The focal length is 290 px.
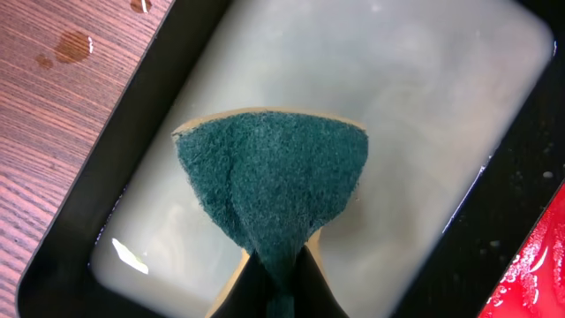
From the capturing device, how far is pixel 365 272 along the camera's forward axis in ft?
0.56

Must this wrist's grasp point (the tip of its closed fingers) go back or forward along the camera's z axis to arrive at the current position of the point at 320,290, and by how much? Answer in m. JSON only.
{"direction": "back", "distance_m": 0.030}

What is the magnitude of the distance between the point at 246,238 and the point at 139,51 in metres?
0.12

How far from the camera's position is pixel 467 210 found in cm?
16.2

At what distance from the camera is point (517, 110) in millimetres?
165

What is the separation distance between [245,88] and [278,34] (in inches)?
1.33

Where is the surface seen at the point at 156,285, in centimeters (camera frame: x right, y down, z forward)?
(-7.2, 7.1, 16.2)

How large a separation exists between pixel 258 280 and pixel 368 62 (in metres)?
0.13

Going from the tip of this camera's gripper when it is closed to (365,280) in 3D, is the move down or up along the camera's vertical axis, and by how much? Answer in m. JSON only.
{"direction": "down", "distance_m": 0.038}

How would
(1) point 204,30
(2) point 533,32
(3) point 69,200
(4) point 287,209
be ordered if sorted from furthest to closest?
(2) point 533,32, (1) point 204,30, (3) point 69,200, (4) point 287,209

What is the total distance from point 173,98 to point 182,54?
2.5 centimetres

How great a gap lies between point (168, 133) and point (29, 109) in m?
0.07

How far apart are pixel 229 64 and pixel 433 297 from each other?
16.7 cm

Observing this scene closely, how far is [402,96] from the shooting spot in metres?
0.16

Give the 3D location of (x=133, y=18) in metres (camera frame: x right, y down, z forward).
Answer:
(-0.079, -0.075, 0.150)

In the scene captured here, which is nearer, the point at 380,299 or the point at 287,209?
the point at 287,209

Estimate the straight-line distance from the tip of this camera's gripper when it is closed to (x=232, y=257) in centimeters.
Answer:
7.7

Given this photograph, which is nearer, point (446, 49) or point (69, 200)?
point (69, 200)

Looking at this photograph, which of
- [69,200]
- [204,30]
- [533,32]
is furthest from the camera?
[533,32]

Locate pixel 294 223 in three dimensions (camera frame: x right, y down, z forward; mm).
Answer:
(3, 18, 82)

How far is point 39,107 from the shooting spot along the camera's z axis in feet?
0.49

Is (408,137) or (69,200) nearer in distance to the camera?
(69,200)

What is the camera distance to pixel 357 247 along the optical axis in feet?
0.55

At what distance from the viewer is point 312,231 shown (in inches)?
3.36

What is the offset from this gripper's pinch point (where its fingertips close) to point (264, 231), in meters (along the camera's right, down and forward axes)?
(-0.004, -0.013, -0.014)

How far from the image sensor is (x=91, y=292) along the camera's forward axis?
0.496 feet

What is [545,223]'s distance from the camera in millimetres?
175
